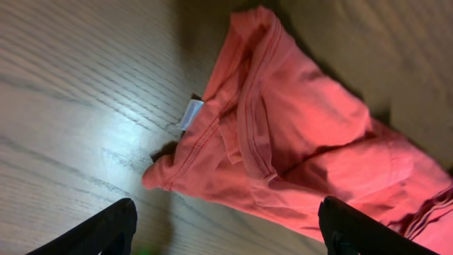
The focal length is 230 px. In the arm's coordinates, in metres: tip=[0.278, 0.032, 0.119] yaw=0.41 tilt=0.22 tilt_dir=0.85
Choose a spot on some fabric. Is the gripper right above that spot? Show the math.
Fabric: at (285, 144)
Spot straight below the gripper: (199, 117)
Error right in the image ≈ 0.088 m
Error up in the image ≈ -0.034 m
Image right, in the arm's axes = (cos(yaw), sin(yaw)) = (cos(0.41), sin(0.41)) = (0.917, 0.399)
Image up, in the arm's axes = (-sin(yaw), cos(yaw)) = (-0.399, 0.917)
Move = error right × image right + error up × image up = 0.088 × (0.917, 0.399) + (-0.034) × (-0.399, 0.917) = (0.094, 0.004) m
Target = tip + move = (0.278, 0.032) + (0.094, 0.004) = (0.372, 0.036) m
Length of the move = √(0.094² + 0.004²) = 0.094 m
Lined up (within 0.02 m)? 0.094 ≥ 0.02, so no
